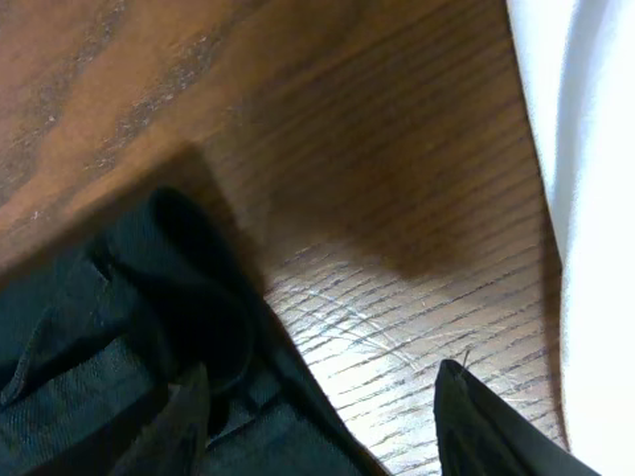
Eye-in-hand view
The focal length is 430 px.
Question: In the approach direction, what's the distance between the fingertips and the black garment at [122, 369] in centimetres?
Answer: 2.2

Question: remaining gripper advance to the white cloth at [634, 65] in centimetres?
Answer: 3.2

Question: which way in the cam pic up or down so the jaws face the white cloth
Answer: up

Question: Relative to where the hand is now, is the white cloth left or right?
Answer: right

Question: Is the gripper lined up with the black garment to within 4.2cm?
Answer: no

